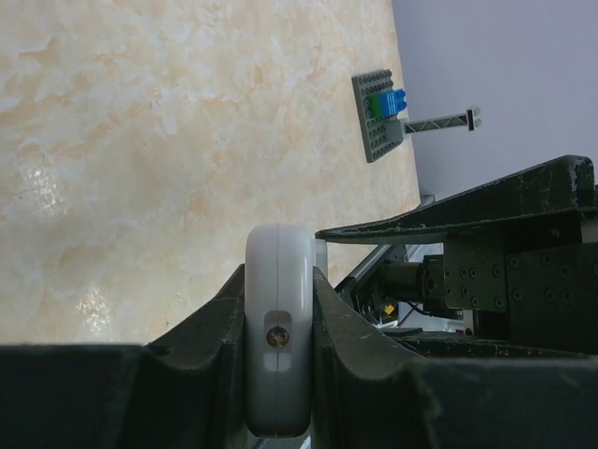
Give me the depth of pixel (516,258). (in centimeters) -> 18.6 cm
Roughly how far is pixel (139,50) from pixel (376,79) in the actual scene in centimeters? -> 42.5 cm
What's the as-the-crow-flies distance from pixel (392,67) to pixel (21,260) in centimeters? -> 66.4 cm
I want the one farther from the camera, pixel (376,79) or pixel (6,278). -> pixel (376,79)
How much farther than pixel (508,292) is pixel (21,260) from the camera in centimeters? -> 4.6 cm
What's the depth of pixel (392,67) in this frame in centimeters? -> 72.4 cm
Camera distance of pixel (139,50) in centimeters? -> 30.4 cm
